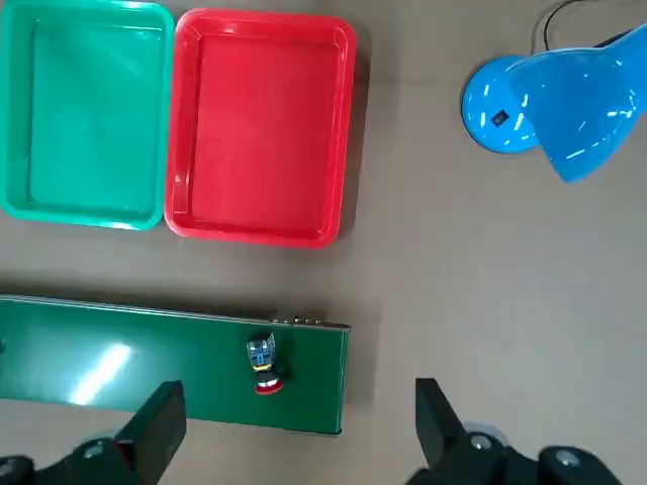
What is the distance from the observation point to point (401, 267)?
1.980ft

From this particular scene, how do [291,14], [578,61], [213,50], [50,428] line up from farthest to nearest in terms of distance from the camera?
[50,428] → [213,50] → [291,14] → [578,61]

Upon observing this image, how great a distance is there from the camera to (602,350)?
59.6 centimetres

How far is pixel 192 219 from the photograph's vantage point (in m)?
0.610

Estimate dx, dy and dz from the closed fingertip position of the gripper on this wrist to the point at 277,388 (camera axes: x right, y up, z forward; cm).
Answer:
(-5.6, -14.1, 37.5)

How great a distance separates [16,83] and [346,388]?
69.5 centimetres

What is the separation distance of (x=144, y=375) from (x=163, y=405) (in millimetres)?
516

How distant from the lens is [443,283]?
23.69 inches

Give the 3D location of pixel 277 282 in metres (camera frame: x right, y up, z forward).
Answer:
(-0.074, -0.060, 0.615)

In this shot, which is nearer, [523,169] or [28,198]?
[523,169]

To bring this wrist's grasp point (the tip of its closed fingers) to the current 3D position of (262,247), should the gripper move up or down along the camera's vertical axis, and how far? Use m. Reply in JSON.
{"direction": "up", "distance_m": 0.050}

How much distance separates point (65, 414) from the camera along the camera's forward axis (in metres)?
0.648

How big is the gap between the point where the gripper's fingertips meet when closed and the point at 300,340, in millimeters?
404

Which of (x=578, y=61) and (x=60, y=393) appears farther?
(x=60, y=393)

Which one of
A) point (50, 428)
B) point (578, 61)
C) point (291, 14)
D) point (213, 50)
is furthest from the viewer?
point (50, 428)

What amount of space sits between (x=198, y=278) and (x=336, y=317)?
0.743 ft

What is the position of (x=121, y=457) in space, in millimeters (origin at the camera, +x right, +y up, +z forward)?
(-49, -52, 94)

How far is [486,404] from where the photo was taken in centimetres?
61.1

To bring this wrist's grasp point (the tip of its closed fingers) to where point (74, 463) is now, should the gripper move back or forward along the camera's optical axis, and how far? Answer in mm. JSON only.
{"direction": "back", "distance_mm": 64}

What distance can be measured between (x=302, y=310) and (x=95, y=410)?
0.388 m

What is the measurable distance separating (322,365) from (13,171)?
0.562 metres

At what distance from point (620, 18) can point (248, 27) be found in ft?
1.762

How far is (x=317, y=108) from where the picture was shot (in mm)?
589

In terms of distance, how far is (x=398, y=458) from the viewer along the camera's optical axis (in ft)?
2.050

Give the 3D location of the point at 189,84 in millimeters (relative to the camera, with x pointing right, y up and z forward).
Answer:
(-203, 241, 585)

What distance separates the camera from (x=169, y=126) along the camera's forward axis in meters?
0.575
